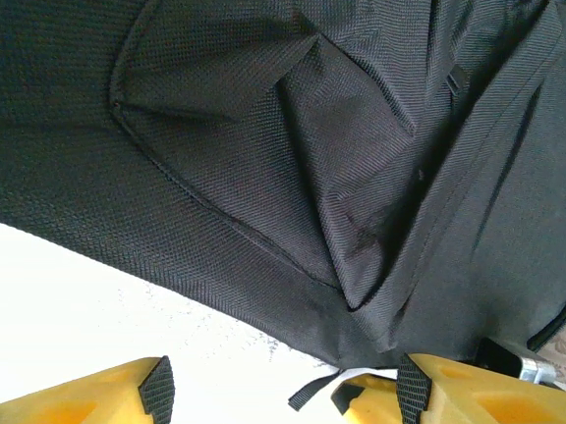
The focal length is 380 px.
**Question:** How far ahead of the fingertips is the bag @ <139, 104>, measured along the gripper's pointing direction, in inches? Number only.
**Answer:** 1.2

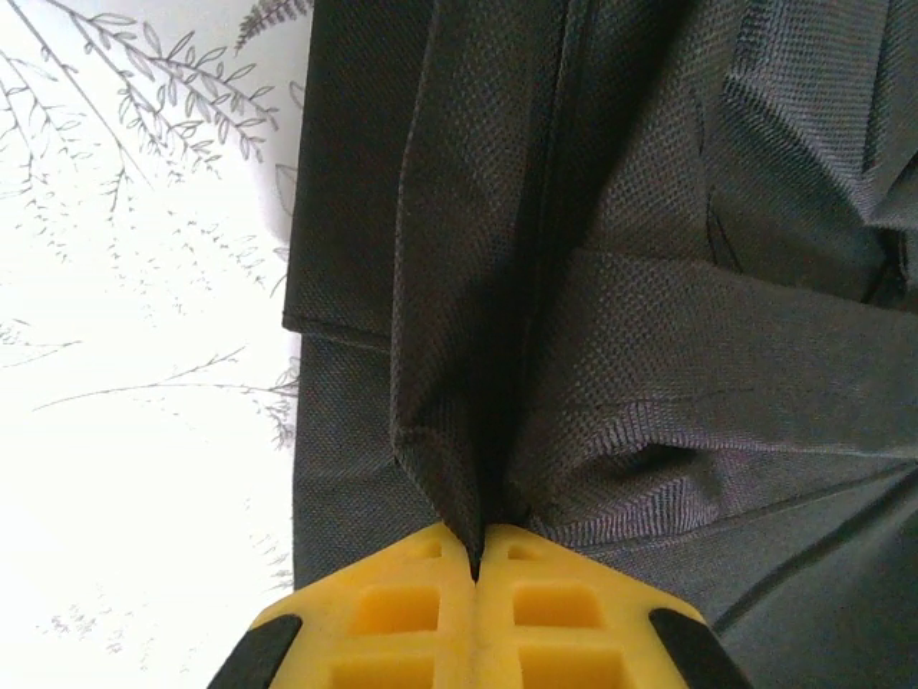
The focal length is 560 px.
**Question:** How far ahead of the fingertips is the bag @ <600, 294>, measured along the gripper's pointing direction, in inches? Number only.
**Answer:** 1.1

